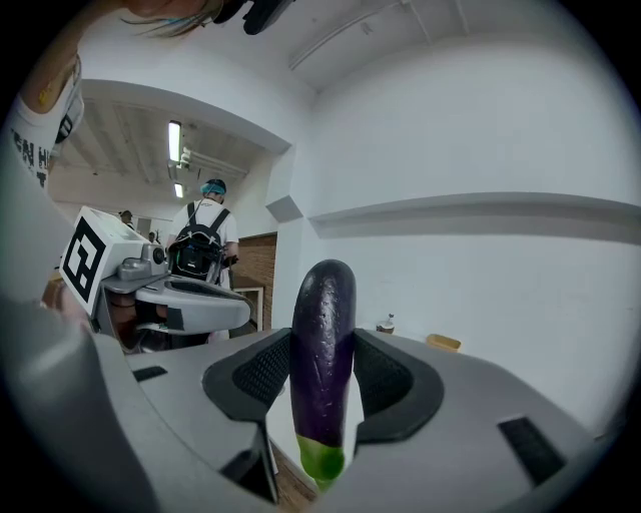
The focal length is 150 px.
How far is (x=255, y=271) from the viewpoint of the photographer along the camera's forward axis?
89.75 inches

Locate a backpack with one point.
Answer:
(204, 234)

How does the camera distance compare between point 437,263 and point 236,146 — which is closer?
point 437,263

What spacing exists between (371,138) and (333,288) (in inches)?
44.44

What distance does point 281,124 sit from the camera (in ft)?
3.564

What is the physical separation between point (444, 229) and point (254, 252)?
7.966ft

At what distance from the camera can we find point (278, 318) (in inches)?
52.84

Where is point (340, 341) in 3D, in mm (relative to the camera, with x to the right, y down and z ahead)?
(12, 59, 94)

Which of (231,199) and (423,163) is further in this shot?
(231,199)

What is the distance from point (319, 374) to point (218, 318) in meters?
0.096

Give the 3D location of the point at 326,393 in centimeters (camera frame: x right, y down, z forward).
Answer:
(0.2, 9.2, 8.0)

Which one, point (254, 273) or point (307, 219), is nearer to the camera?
point (307, 219)

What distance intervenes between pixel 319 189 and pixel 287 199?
26.5cm

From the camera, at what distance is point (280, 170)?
4.070 ft

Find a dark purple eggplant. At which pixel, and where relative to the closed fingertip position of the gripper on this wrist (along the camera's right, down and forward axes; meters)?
(323, 347), offset (0.007, 0.008, -0.016)

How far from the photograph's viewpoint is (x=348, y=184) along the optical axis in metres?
0.948

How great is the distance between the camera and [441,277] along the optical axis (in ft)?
2.191

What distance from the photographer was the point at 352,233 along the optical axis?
1.087 m

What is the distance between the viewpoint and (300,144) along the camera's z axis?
114.4 cm
